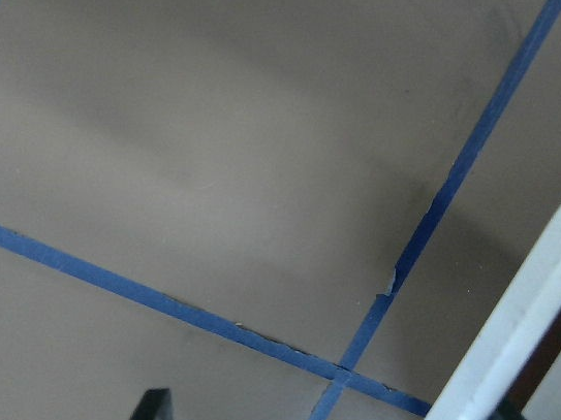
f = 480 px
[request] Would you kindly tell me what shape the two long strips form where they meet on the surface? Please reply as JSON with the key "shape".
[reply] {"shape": "cross"}
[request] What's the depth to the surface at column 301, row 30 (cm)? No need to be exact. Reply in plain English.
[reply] Estimated at 23 centimeters.
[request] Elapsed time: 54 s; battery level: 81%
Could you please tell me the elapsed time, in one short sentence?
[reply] The elapsed time is 54 s.
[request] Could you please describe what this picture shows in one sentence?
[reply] The picture shows a plain, flat surface marked with long strips that look like tape, with part of a pale object at the right edge and dark, blurry shapes along the bottom.
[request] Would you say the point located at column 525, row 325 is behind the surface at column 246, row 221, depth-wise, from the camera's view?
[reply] nope
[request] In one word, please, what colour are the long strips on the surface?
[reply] Blue
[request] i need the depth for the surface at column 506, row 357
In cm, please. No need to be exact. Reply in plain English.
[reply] Roughly 14 centimeters from the viewpoint.
